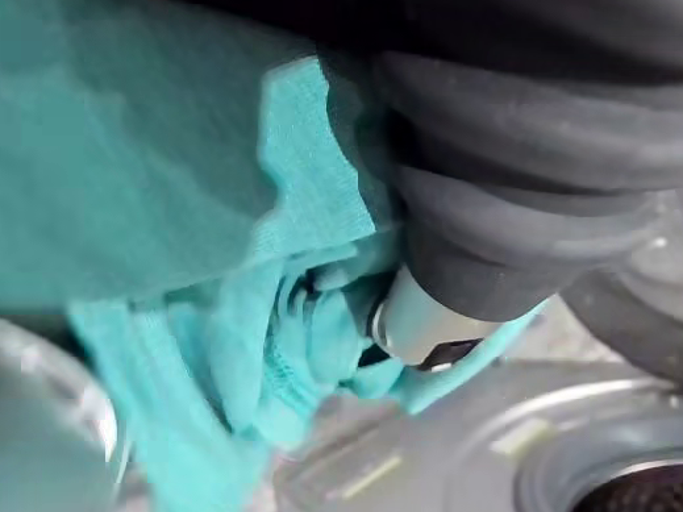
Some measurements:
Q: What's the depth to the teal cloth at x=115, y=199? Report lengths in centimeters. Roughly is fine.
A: Close to 8 cm.
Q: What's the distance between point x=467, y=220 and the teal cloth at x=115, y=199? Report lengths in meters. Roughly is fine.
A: They're about 0.06 m apart.
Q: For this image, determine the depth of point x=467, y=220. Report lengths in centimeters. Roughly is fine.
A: Depth: 6 cm.
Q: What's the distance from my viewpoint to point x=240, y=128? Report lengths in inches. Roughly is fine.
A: About 3 in from the camera.
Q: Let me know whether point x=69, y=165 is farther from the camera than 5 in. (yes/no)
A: No
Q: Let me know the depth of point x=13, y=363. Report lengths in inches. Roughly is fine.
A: Maybe 3 in.
